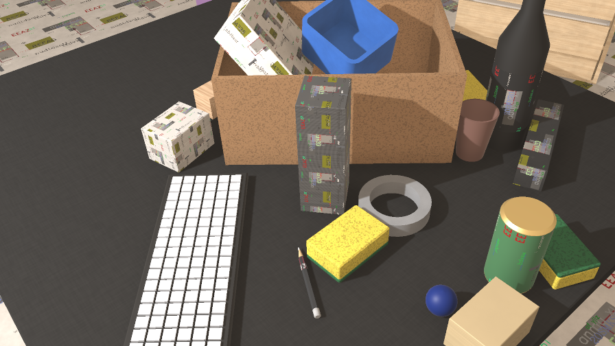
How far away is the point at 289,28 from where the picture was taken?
101.0 cm

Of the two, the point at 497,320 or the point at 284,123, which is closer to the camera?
the point at 497,320

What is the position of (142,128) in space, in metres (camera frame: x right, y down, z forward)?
(-0.272, -0.073, 0.940)

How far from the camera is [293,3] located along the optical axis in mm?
1038

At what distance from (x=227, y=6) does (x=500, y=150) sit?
2.591 ft

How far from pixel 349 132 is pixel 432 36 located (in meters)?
0.355

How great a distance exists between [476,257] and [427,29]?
47.0 cm

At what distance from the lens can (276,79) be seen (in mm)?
852

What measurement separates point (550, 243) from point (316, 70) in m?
0.560

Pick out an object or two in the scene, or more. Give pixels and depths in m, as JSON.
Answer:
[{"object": "box", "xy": [178, 136], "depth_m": 0.921}, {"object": "cup", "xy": [475, 131], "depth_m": 0.903}]

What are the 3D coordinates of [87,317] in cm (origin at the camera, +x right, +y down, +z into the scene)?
(-28.8, 18.9, 74.6)

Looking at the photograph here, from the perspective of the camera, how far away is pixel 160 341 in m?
0.700

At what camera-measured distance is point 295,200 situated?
897mm

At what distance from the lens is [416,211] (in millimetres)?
839

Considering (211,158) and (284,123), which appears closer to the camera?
(284,123)

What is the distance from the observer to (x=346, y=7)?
3.260ft

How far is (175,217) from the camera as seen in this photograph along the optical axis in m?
0.855

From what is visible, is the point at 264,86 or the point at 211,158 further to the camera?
the point at 211,158
